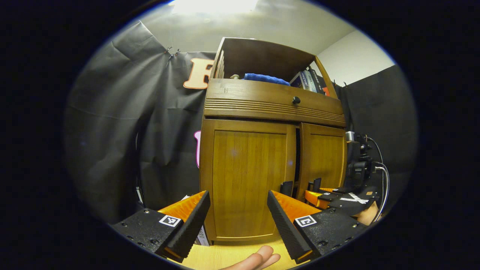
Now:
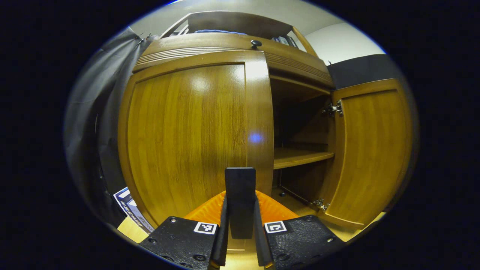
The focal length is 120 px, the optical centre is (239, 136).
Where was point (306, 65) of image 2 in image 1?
[328, 112]
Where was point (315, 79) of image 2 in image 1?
[332, 124]
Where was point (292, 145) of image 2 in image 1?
hidden
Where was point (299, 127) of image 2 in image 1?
hidden
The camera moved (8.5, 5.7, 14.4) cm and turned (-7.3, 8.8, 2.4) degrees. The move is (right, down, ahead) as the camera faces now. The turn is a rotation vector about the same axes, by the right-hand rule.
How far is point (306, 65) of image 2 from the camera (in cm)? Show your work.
In image 1: (328, 112)
Lens distortion: too large to triangulate
Estimated depth ≈ 22.9 cm
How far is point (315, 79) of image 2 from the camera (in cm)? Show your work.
In image 1: (332, 124)
Lens distortion: too large to triangulate
Estimated depth ≈ 23.3 cm
